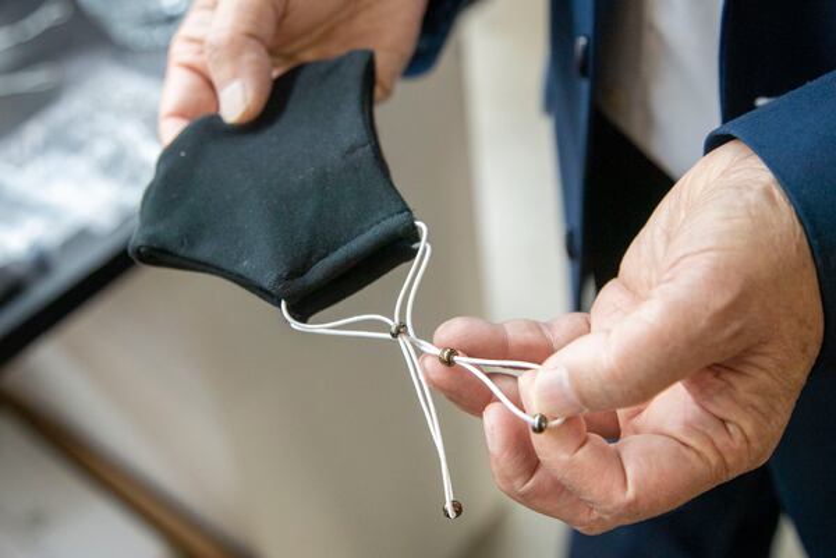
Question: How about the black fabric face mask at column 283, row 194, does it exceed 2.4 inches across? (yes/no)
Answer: yes

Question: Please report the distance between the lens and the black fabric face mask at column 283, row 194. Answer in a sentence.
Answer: Seen from the camera, the black fabric face mask at column 283, row 194 lies at a depth of 469 millimetres.

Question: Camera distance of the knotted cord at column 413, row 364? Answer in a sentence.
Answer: The distance between the lens and the knotted cord at column 413, row 364 is 443 millimetres.

